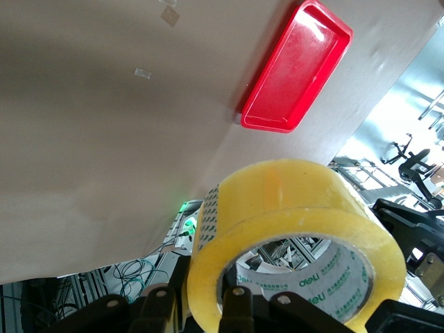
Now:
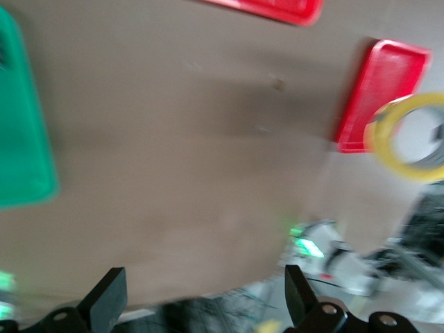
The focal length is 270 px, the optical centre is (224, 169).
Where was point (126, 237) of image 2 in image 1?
out of view
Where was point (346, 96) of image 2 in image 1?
[259, 59]
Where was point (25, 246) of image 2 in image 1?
out of view
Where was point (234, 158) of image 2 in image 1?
[99, 109]
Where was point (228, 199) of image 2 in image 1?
[90, 163]
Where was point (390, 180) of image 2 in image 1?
hidden
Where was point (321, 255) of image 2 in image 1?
hidden
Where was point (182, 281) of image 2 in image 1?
[17, 261]
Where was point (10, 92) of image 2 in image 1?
out of view
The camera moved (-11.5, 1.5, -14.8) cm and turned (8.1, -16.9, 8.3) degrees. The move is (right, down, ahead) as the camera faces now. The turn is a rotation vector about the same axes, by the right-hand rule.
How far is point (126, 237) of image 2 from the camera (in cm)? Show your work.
Match in image 1: out of view, so can't triangulate
Depth by eye ~ 67.8 cm
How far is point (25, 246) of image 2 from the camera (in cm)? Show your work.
Match in image 1: out of view, so can't triangulate
Depth by eye ~ 57.4 cm
